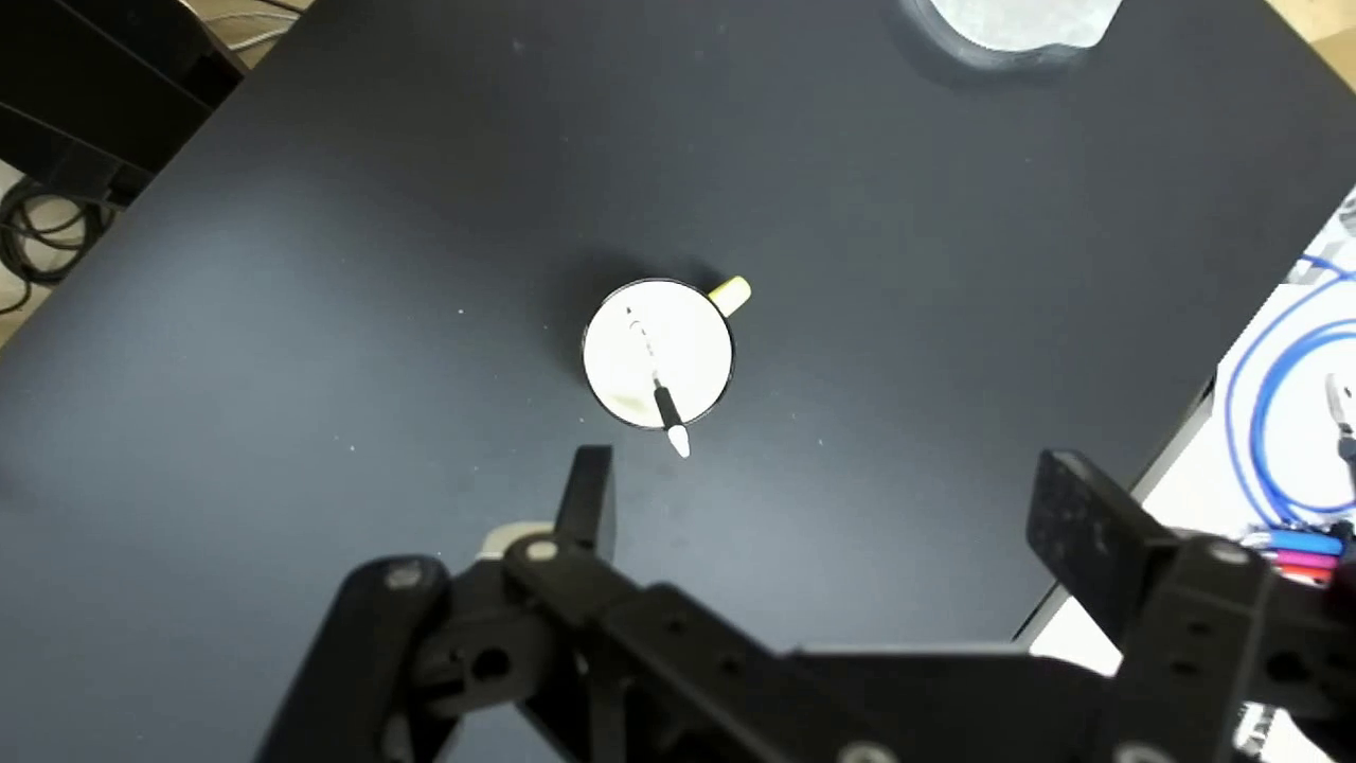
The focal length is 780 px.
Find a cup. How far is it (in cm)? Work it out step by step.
Position in the image: (657, 335)
Edge pixels: (583, 356), (733, 352)
Size in the image = √((733 - 583)² + (356 - 352)²) = 150 px
Real size ≈ 9.4 cm
Distance = focal length × real size / size in the image = 780 × 9.4 / 150 = 48.9 cm
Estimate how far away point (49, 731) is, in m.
0.517
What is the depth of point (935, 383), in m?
0.598
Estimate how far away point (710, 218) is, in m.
0.573
